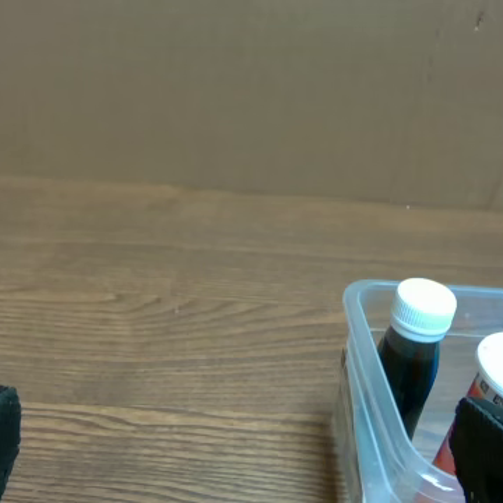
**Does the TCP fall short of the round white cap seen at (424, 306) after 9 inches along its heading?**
No

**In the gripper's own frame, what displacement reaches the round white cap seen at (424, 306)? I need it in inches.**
right: 3.7, down: 1.9, forward: 4.6

